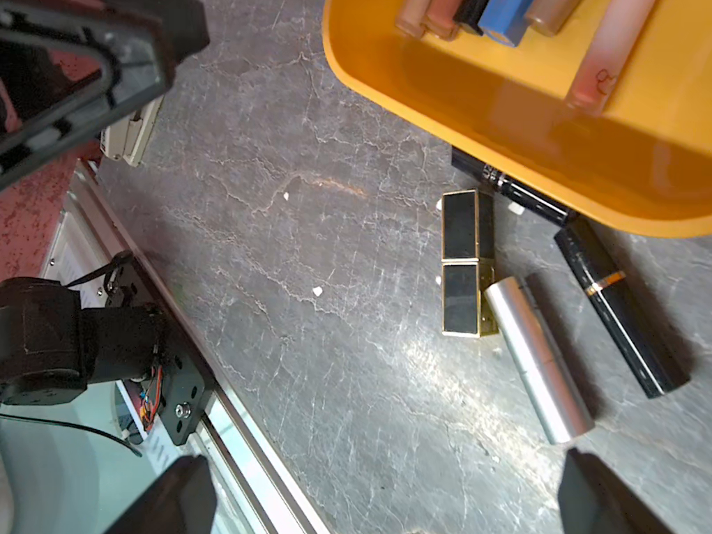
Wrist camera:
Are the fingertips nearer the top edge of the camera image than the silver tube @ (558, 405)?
No.
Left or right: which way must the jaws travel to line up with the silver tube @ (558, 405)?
Going by the photo, right.
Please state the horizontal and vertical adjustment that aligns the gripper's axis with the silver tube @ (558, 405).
Shift 8.2 centimetres right and 8.3 centimetres down.
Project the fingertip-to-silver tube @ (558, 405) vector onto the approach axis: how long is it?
9.8 centimetres from the fingertips.
